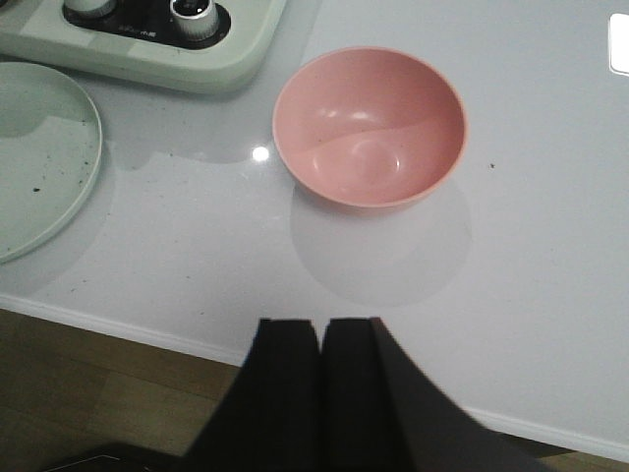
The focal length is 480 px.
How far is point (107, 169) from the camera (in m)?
0.39
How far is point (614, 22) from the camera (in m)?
0.46
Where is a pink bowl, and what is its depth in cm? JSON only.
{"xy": [368, 128], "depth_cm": 38.7}
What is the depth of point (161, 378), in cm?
108.7
